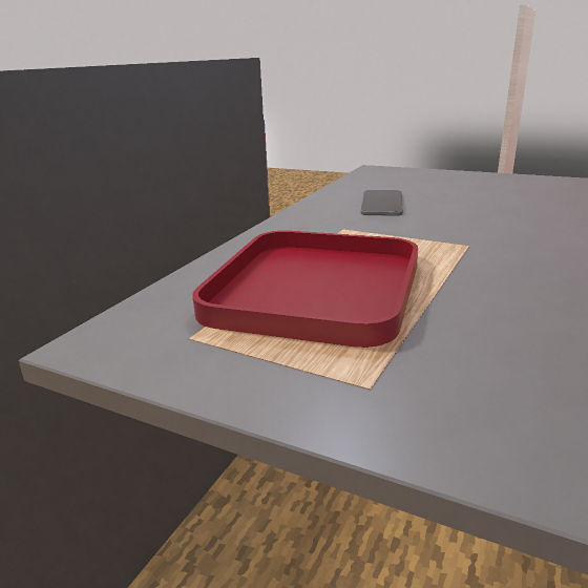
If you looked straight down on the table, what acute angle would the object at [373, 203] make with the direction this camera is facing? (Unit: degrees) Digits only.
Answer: 11
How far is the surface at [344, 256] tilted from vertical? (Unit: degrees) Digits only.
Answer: 89
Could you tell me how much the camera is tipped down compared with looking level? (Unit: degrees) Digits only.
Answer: 25
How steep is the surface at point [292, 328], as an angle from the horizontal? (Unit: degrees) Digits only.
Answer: 90
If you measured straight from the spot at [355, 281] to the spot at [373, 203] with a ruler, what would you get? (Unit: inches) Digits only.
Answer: 14
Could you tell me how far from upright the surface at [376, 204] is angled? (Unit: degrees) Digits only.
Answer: 90
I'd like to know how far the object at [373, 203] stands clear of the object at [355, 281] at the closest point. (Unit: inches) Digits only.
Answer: 8
